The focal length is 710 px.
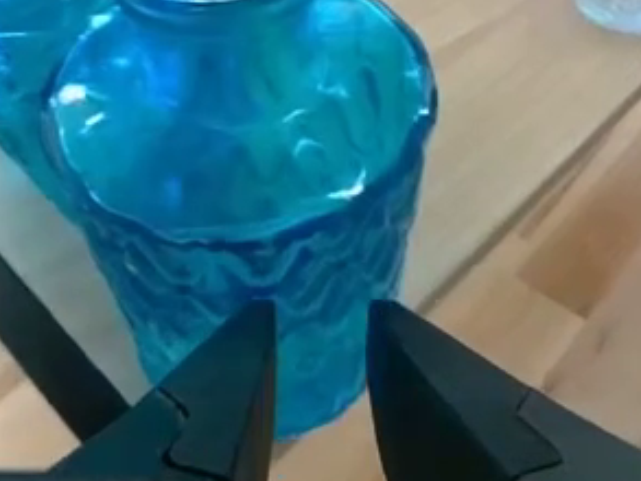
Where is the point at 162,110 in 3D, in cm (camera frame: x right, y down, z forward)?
(-2.4, -1.9, 10.3)

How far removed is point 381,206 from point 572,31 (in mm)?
161

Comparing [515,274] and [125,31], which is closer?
[125,31]

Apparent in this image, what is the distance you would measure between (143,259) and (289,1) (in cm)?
4.3

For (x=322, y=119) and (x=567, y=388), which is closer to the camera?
(x=322, y=119)

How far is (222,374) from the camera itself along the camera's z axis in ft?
0.254

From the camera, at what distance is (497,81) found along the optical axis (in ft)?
0.738

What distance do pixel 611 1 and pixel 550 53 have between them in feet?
0.087

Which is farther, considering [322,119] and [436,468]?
[322,119]

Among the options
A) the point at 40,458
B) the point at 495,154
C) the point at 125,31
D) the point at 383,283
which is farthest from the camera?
the point at 40,458

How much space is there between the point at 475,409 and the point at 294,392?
0.071 metres

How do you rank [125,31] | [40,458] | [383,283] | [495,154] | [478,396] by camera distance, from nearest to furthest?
[478,396] → [125,31] → [383,283] → [495,154] → [40,458]

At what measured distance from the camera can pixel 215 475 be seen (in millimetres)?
58

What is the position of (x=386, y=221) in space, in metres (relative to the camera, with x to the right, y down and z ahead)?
(0.010, -0.003, 0.114)

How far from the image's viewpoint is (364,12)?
0.111 meters

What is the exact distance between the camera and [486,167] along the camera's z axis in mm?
206

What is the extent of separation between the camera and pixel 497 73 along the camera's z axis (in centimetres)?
22.7

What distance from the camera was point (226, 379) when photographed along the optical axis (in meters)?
0.077

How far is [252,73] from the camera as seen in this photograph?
100 millimetres

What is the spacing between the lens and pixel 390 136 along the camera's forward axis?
0.107m

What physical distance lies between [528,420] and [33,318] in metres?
0.110

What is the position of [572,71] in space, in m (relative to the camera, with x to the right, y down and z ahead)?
(0.079, -0.054, 0.228)

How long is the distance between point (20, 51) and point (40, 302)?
53 millimetres
